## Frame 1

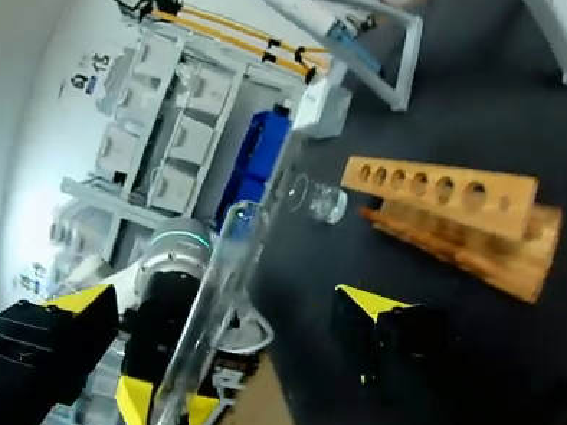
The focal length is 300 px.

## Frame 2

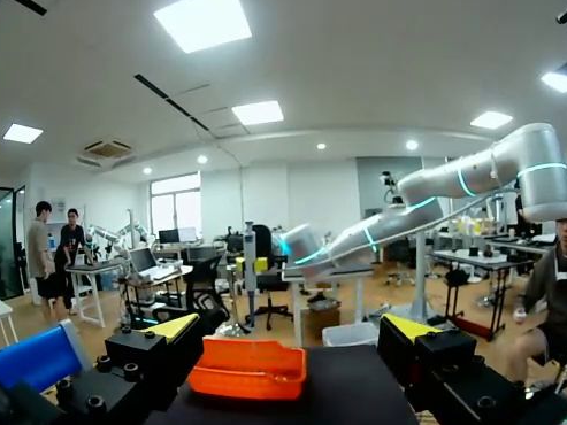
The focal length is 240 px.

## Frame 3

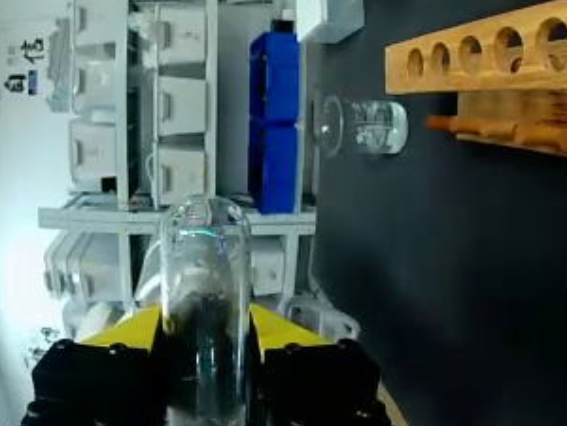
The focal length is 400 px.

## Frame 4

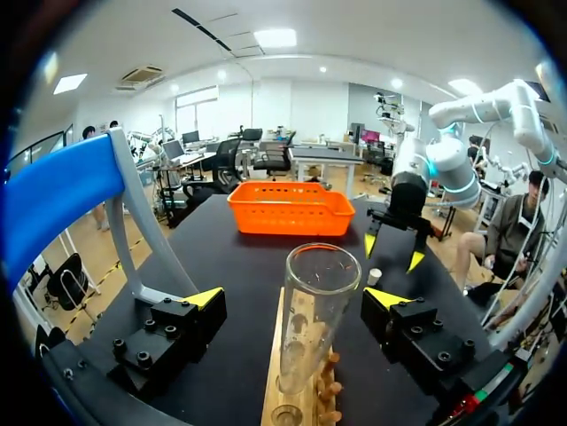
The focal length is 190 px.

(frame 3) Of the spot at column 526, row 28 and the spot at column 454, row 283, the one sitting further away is the spot at column 454, row 283.
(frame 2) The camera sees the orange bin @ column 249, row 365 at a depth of 1.8 feet.
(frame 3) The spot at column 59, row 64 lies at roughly 6.5 feet from the camera.
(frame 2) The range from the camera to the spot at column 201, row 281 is 5.2 feet.
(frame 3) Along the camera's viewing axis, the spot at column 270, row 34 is 5.4 feet out.
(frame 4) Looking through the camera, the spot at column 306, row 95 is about 13.9 feet away.
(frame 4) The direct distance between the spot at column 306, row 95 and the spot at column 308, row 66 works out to 3.8 feet.
